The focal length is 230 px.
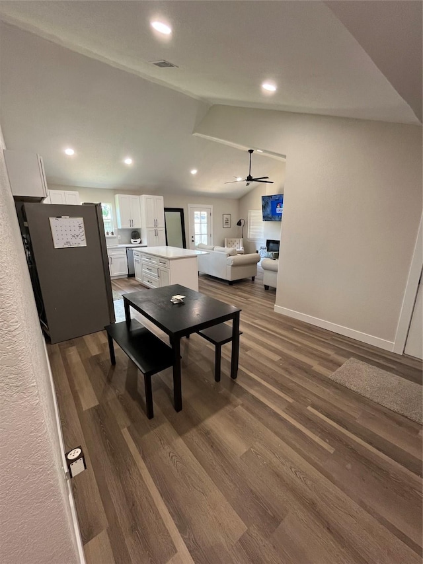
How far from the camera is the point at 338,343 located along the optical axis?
110 inches

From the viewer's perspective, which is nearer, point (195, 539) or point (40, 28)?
point (195, 539)

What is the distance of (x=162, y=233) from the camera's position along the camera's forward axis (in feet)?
21.5

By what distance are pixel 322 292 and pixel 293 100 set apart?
229 centimetres

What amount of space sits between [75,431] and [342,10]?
285 centimetres

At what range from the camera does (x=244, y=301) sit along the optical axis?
4.20 metres

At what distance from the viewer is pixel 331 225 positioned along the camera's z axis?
2914 millimetres

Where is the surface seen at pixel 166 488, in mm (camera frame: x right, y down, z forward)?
(-251, 1149, 1266)

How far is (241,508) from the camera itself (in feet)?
3.88

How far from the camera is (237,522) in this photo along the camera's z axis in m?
1.13

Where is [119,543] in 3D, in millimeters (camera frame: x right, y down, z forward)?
(-425, 1206, 1050)

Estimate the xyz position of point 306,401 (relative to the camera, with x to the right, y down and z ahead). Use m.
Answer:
(0.78, 0.99, 1.88)

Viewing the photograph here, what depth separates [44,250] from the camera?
8.32ft

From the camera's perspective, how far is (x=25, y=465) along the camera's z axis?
59 cm

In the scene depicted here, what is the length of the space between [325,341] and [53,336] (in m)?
3.30

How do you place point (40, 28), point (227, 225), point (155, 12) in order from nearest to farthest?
1. point (155, 12)
2. point (40, 28)
3. point (227, 225)

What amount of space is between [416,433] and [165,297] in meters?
2.22

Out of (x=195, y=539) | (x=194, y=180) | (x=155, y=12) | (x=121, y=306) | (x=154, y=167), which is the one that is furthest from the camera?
(x=194, y=180)

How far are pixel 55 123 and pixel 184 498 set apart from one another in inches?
195

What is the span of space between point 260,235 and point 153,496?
774 cm

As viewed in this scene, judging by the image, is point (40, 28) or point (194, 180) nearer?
point (40, 28)

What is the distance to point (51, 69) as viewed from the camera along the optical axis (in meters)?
2.80

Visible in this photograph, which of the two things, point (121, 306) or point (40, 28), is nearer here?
point (40, 28)
